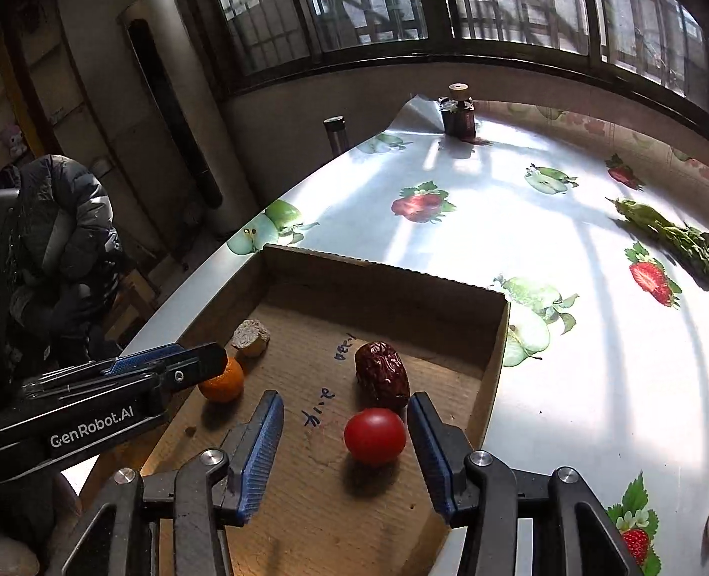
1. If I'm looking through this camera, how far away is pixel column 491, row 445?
14.5 cm.
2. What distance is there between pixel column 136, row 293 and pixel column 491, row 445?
122.5 cm.
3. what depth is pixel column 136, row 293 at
95.9 cm.
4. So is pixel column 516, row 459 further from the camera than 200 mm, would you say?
Nope.
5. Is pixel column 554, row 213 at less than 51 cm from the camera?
Yep.
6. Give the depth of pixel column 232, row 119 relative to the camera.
160.2 cm.
